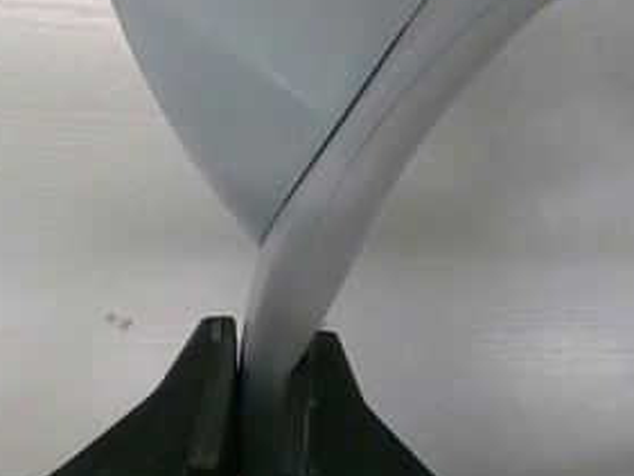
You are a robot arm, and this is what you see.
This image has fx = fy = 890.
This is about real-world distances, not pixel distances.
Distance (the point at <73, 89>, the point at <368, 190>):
19cm
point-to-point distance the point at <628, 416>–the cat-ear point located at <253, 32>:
26cm
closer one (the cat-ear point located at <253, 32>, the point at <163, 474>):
the point at <163, 474>
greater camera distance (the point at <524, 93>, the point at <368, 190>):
the point at <524, 93>
